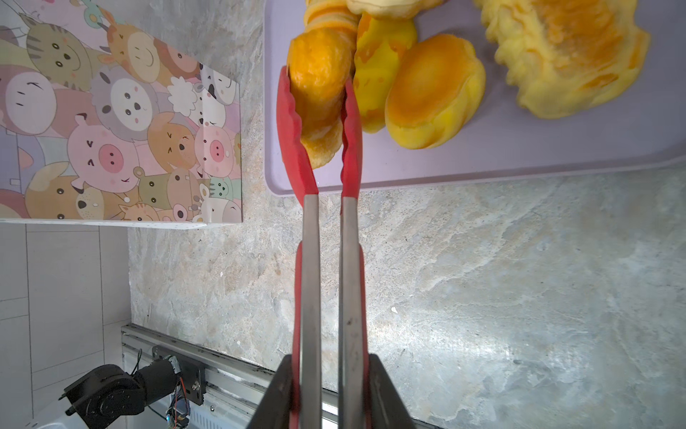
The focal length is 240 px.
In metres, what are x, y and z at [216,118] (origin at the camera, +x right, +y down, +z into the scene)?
(-0.163, -0.152, 0.344)

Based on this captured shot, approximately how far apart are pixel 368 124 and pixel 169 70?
0.837ft

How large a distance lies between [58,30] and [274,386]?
0.345 m

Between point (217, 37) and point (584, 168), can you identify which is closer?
point (584, 168)

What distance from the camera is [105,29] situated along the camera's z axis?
0.245 metres

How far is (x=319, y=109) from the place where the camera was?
0.422 ft

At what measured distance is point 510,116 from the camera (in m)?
0.194

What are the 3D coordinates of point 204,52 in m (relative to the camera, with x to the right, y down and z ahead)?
(-0.227, -0.303, 0.432)

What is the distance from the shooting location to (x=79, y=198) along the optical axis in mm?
226

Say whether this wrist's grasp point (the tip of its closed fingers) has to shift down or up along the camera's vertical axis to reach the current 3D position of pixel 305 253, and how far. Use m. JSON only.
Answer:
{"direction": "up", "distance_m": 0.042}

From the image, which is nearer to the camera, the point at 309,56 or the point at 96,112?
the point at 309,56

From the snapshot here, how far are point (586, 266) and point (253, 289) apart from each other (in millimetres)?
366

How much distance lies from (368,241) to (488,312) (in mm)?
124

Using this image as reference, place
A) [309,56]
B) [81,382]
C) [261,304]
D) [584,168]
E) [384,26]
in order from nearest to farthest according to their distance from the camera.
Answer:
1. [309,56]
2. [584,168]
3. [384,26]
4. [261,304]
5. [81,382]

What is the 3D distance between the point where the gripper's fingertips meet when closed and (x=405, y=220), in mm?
179

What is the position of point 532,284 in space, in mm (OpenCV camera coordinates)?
(160, 38, 190)

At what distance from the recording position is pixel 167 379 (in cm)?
45.4

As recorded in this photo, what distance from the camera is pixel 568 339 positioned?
0.588 ft

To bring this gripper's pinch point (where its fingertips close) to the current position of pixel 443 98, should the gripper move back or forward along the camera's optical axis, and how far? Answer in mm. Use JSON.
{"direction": "forward", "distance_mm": 74}

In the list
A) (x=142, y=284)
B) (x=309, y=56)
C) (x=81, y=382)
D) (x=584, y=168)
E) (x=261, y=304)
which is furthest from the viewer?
(x=142, y=284)

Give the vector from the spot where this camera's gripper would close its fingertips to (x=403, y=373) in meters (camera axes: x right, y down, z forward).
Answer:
(0.077, 0.085, 0.152)

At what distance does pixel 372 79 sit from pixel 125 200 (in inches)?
10.91

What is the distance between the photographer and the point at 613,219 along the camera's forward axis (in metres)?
0.166

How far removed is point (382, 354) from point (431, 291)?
0.085 metres

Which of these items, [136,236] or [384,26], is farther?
[136,236]

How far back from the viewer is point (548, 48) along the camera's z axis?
14.7 centimetres

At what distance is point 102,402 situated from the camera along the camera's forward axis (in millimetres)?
368
